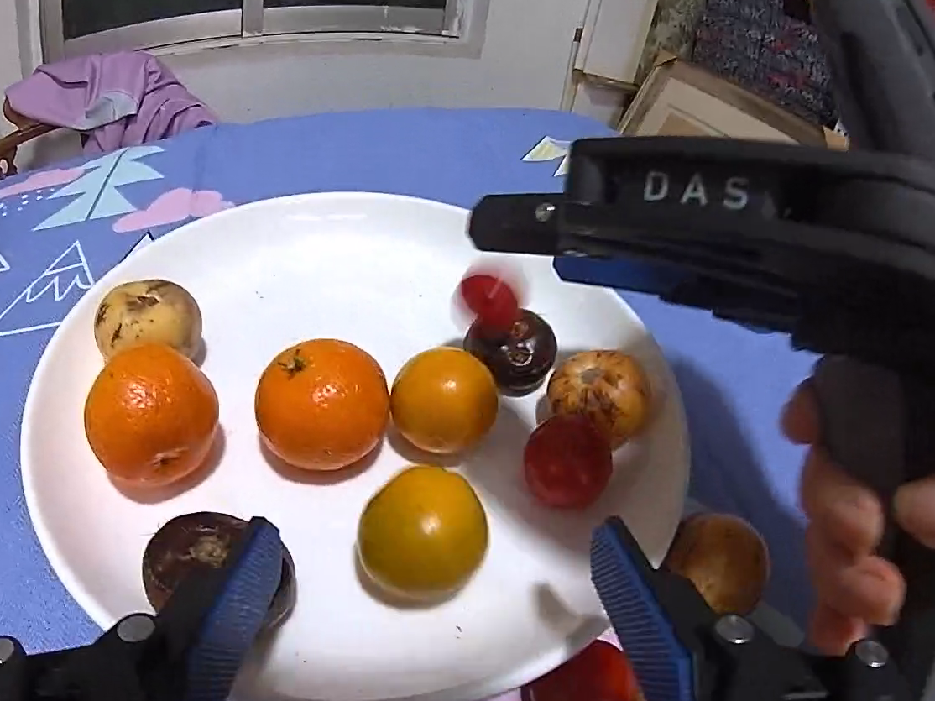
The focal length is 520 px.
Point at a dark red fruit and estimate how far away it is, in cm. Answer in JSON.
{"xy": [567, 461], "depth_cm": 16.4}
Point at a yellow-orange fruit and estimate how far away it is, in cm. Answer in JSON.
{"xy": [422, 530], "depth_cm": 13.1}
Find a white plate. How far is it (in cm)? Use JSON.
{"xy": [358, 244], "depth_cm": 26.5}
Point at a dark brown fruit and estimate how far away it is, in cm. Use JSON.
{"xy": [190, 554], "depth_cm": 12.2}
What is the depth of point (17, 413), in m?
0.18
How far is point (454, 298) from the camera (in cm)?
25.9
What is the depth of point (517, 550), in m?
0.17
